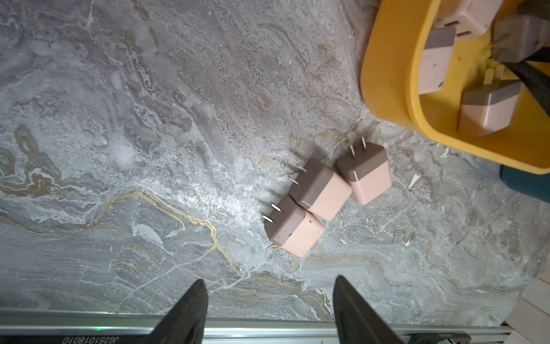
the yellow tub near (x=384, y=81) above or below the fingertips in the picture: above
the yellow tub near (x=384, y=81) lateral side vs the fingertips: right
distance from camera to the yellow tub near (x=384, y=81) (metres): 0.14
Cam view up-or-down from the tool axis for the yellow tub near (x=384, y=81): up
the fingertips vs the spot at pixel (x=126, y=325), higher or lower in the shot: higher
